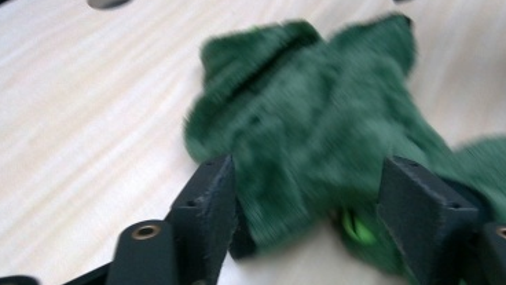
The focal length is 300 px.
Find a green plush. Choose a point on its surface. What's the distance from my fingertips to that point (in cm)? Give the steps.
Where the fingertips would meet: at (307, 178), depth ≈ 11.4 cm
Green plush: at (304, 108), depth ≈ 16.4 cm
Ahead = object depth - fingertip depth = 16.4 - 11.4 = 5.0 cm
Right of the fingertips ≈ 0.3 cm
Down from the fingertips ≈ -3.5 cm
Distance = √(ahead² + right² + down²) = √(5.0² + 0.3² + (-3.5)²) = 6.1 cm
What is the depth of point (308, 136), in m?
0.157
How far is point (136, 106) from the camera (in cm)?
23.0
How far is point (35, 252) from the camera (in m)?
0.173
